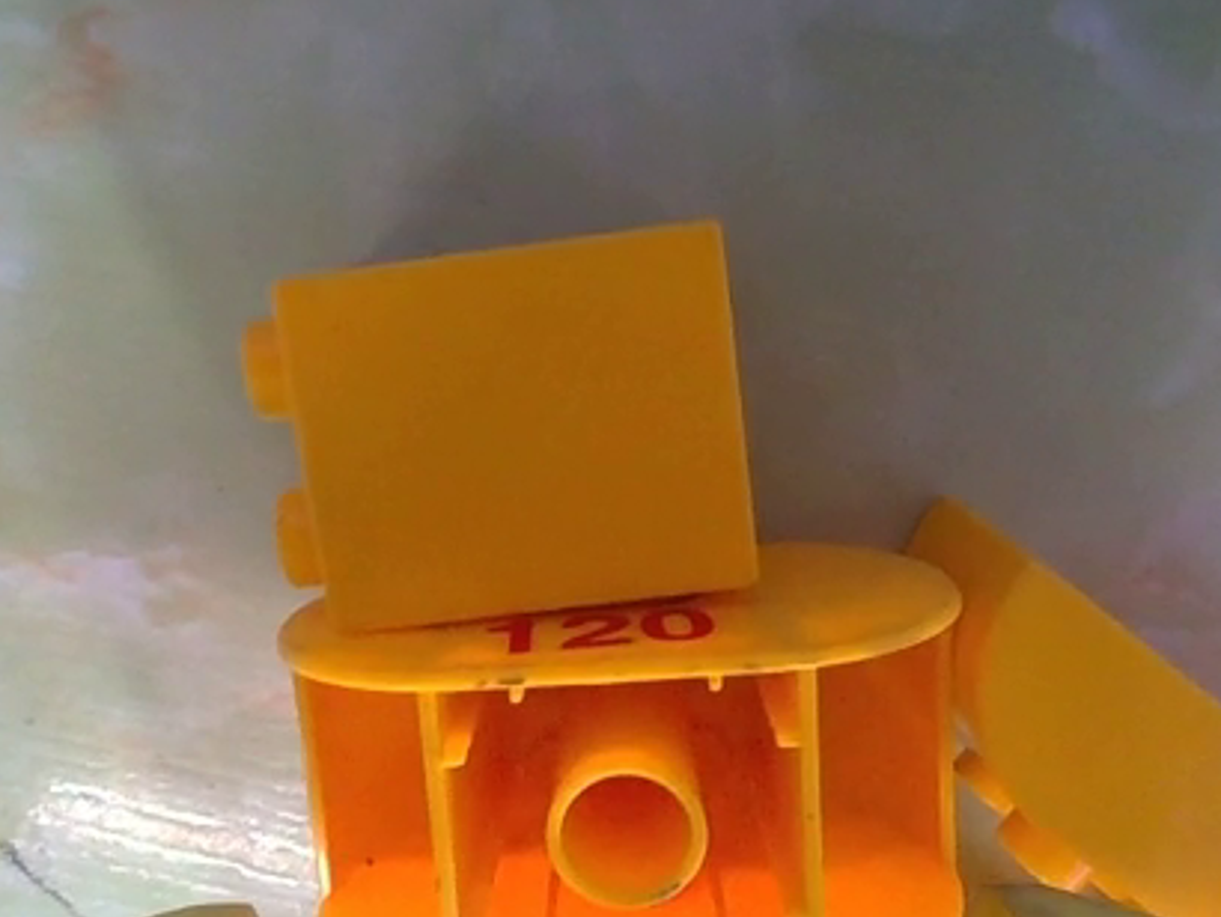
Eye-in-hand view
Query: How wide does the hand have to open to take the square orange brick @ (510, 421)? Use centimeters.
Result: 3.8
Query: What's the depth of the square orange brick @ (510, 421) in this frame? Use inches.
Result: 3.9
